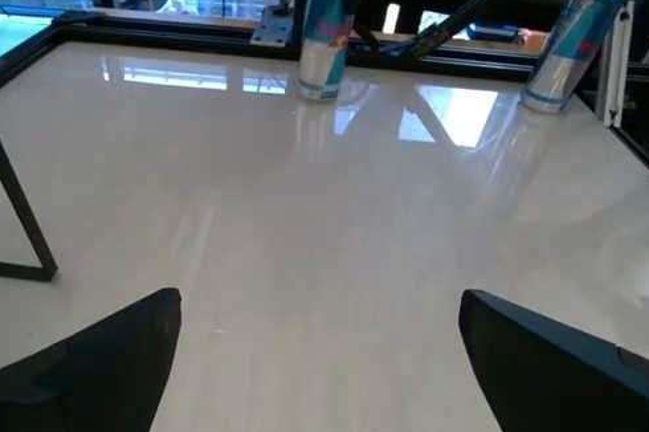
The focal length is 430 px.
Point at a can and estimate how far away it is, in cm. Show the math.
Pixel: (576, 19)
Edges: (550, 36), (592, 58)
Size in the image = √((592 - 550)² + (58 - 36)²) = 47 px
True size ≈ 5.4 cm
Depth = focal length · true size / size in the image = 430 · 5.4 / 47 = 49.4 cm
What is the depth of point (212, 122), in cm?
46.7
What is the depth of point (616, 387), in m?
0.060
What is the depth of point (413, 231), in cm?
35.2
